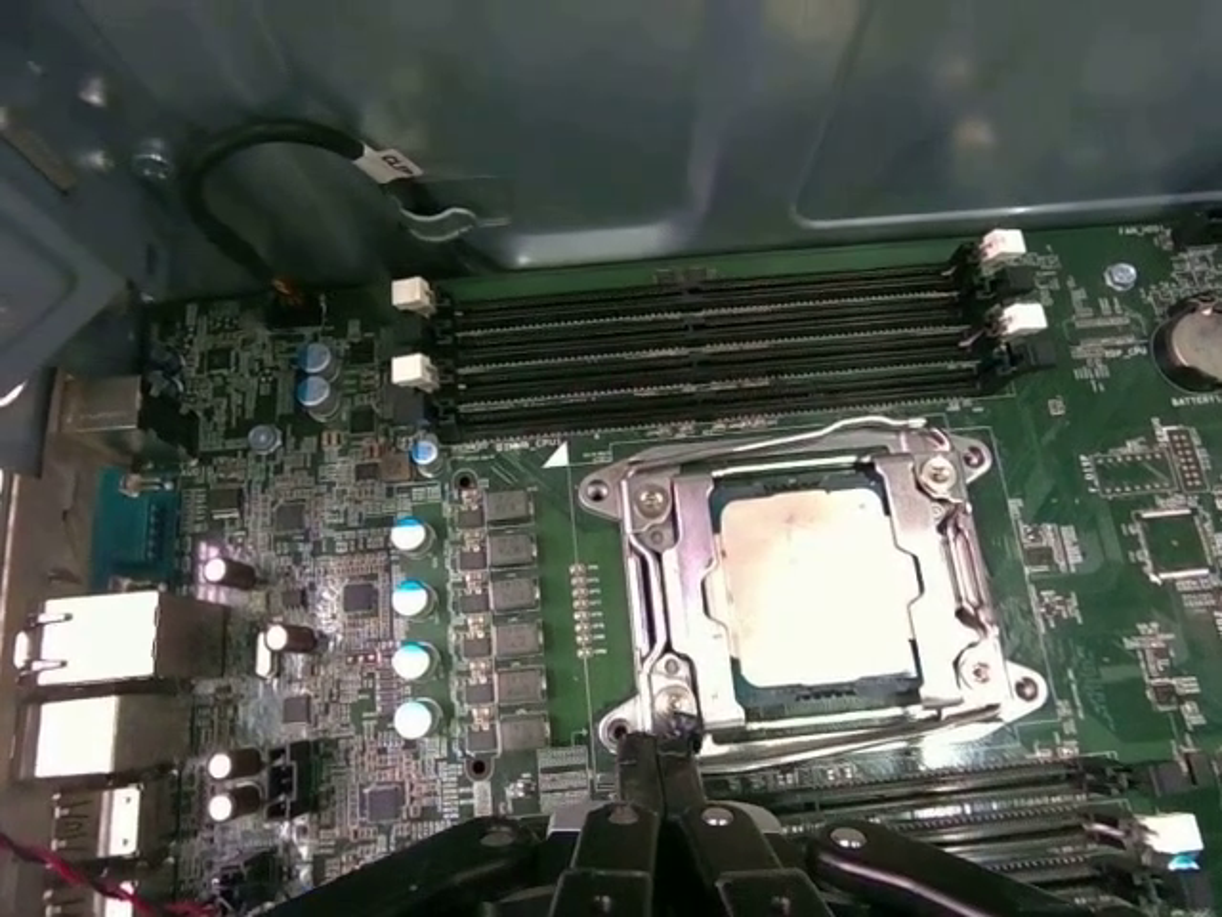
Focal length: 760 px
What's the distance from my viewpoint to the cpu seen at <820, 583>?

174 mm

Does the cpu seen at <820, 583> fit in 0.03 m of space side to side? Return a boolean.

false

